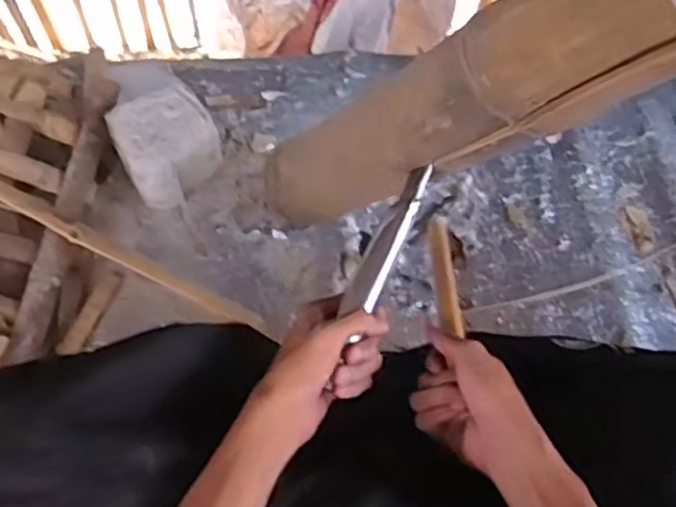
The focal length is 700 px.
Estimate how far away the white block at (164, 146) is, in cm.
90.4
